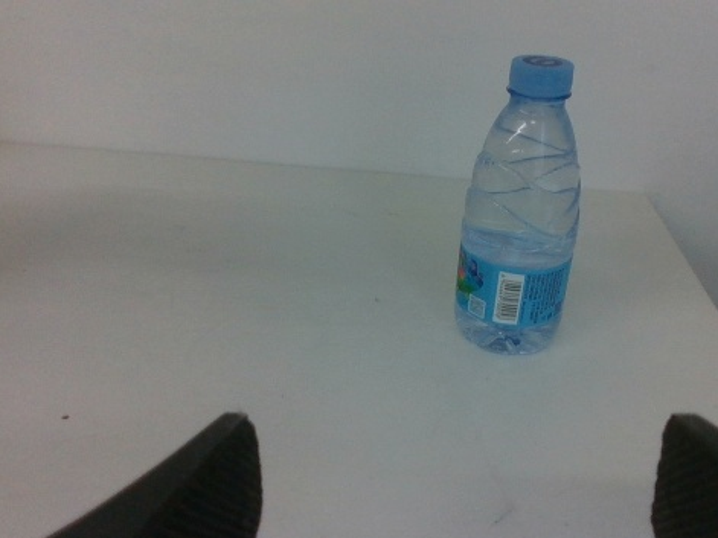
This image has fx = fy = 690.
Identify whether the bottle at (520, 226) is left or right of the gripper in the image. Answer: right
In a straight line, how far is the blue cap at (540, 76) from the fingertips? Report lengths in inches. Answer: 10.6 in
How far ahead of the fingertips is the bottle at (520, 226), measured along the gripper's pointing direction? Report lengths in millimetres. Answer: 259 mm
